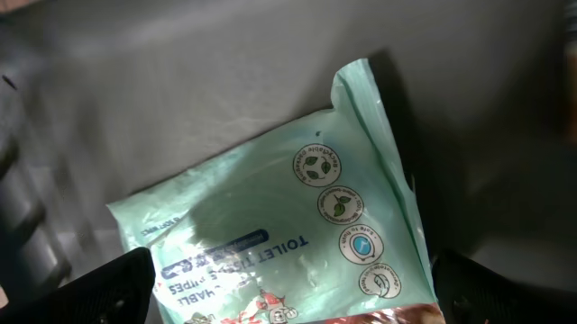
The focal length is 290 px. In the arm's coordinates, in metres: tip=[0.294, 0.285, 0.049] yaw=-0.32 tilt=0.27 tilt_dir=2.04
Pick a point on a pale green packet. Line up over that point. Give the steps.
Pale green packet: pixel (279, 230)
Where the gripper would land: (291, 255)
Gap right in the image: about -0.004 m
Gap up in the image: about 0.008 m
Image right, in the arm's axes = (cos(yaw), sin(yaw)) = (cos(-0.32), sin(-0.32)) = (0.949, -0.315)
Image up, in the arm's axes = (-sin(yaw), cos(yaw)) = (0.315, 0.949)
Move = gap right * image right + gap up * image up = -0.004 * (0.949, -0.315) + 0.008 * (0.315, 0.949) = (-0.001, 0.009) m
New position = tip + move = (0.294, 0.285) + (-0.001, 0.009) = (0.293, 0.294) m
Length of the move = sqrt((-0.001)^2 + 0.009^2) = 0.009 m
Lined up before moving (within 0.02 m)? 0.009 < 0.02, so yes
